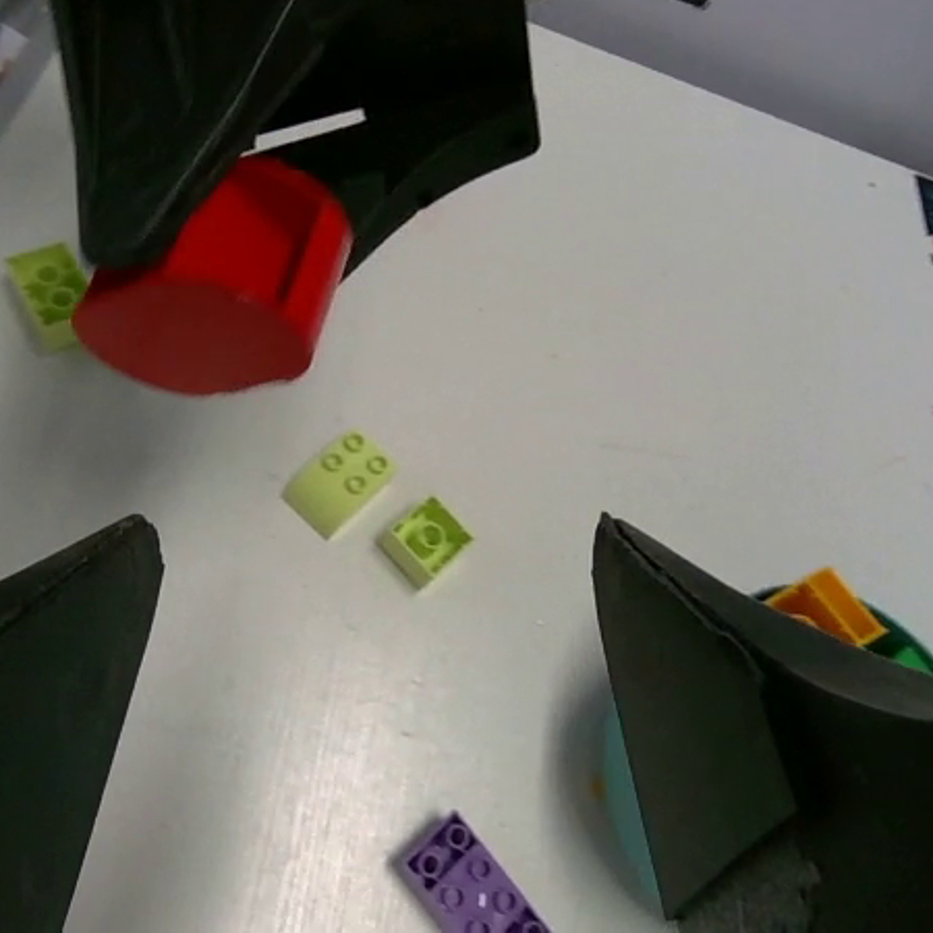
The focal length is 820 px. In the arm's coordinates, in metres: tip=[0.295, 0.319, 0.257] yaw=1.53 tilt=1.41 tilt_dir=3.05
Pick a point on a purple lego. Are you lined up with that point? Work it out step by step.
Purple lego: pixel (465, 890)
Where the gripper would land if it went straight down: (222, 746)
Offset right in the picture ≈ 0.101 m
Offset up in the picture ≈ -0.055 m
Picture right, in the arm's axes = (cos(yaw), sin(yaw)) = (cos(1.53), sin(1.53)) = (0.041, 0.999)
Picture up, in the arm's axes = (-sin(yaw), cos(yaw)) = (-0.999, 0.041)
Move = offset right × picture right + offset up × picture up = 0.101 × (0.041, 0.999) + (-0.055) × (-0.999, 0.041) = (0.059, 0.099) m
Goal = tip + move = (0.295, 0.319) + (0.059, 0.099) = (0.354, 0.418) m
Length of the move = √(0.059² + 0.099²) = 0.115 m
Lined up (within 0.02 m)? 0.115 ≥ 0.02, so no
